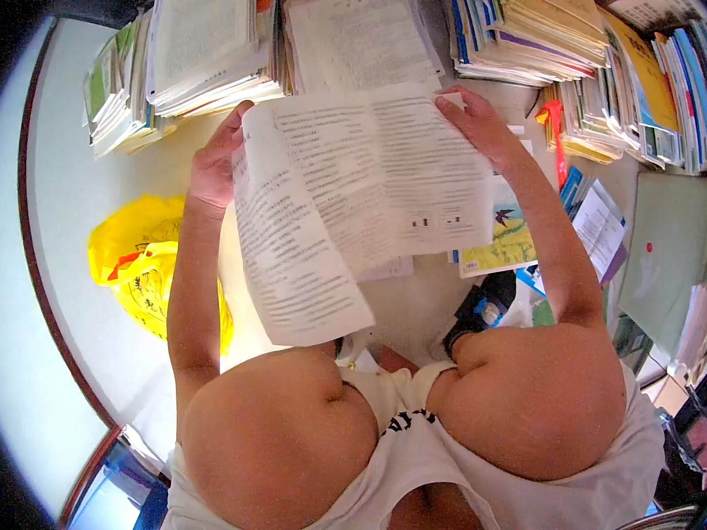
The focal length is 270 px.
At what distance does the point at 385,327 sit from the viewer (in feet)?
2.08

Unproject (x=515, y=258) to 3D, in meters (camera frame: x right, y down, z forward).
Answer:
(0.330, -0.013, 0.486)

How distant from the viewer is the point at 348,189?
288 millimetres

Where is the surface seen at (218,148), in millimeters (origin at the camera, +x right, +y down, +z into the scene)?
(-147, -123, 245)

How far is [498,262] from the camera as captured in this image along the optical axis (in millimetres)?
490

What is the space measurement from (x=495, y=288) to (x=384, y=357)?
12.75 inches

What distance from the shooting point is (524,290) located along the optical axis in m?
0.56

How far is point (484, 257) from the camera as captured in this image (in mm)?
489

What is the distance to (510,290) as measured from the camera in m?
0.55

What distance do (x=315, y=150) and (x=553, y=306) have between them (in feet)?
1.29

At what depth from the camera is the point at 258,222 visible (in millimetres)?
263

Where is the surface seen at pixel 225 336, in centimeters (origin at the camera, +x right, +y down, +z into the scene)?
(-34.1, 18.8, 64.6)

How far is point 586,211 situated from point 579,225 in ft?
0.14

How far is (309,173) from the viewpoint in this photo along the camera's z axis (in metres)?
0.25

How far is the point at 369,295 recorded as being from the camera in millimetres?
611
